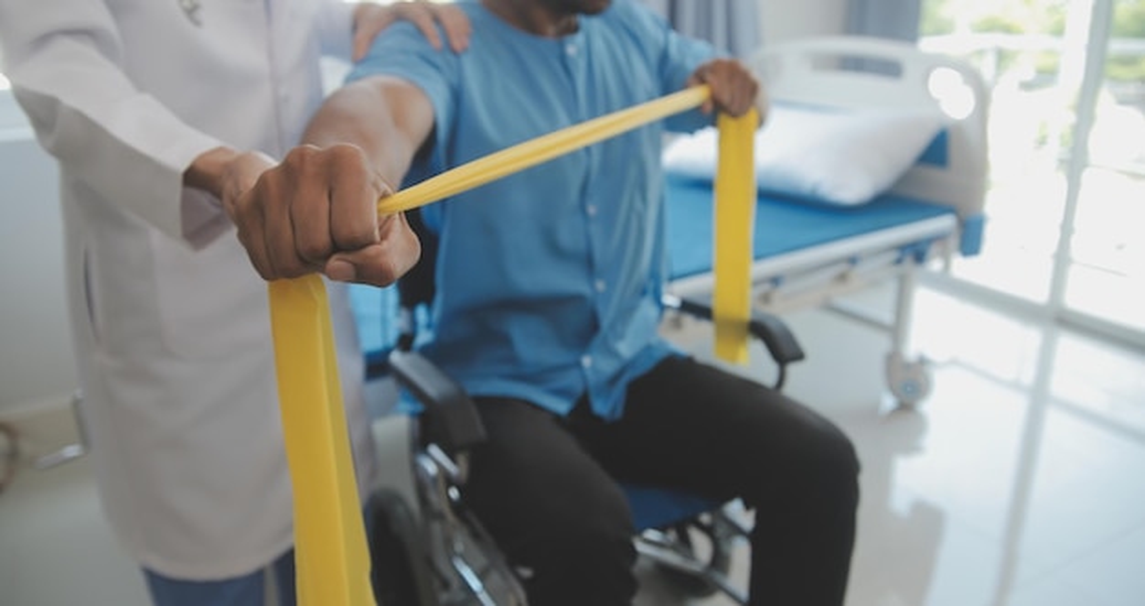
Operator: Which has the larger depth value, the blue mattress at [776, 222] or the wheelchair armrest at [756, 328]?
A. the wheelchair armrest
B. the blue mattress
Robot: B
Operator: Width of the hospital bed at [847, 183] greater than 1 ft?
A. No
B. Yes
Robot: B
